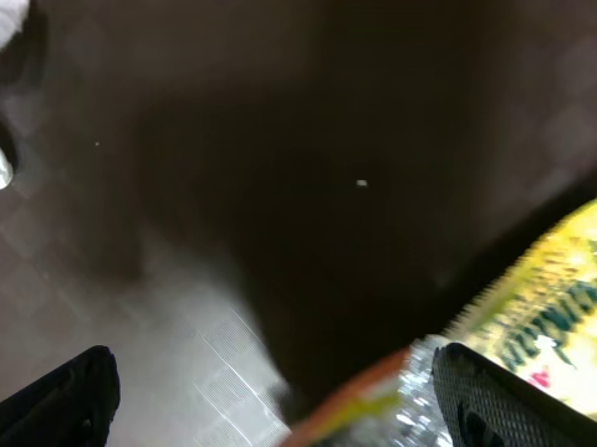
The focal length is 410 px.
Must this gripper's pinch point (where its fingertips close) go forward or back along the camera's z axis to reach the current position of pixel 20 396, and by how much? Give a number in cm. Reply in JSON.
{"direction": "back", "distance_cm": 2.6}

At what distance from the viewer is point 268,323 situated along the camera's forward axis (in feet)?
0.399

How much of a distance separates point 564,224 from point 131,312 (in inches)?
4.94

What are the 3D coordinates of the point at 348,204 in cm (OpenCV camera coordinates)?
(1.4, -0.5, 11.7)

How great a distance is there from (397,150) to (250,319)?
65 mm

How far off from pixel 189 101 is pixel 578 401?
13.4 centimetres

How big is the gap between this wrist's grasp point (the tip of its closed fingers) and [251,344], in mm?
29

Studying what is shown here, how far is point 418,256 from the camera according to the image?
12.1 cm

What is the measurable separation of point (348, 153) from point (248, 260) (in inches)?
1.66

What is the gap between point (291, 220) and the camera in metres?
0.117

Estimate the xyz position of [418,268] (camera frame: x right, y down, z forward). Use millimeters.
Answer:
(35, 13, 121)

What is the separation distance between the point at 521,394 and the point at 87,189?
4.43 inches

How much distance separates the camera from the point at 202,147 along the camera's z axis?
112 mm

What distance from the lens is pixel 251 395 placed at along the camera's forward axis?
0.125 m

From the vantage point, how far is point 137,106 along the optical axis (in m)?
0.109

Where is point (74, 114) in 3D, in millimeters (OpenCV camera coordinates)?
(-62, -30, 108)

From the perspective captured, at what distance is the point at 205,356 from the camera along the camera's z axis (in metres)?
0.122

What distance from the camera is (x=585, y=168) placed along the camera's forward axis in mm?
120

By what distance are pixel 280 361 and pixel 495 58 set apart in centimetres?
10.6

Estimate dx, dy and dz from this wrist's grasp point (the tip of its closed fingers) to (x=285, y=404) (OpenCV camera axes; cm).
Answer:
(0.3, 2.3, 3.2)

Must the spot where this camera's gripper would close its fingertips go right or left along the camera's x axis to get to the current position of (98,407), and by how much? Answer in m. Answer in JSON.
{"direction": "left", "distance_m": 0.037}

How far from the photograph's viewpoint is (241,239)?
0.117m
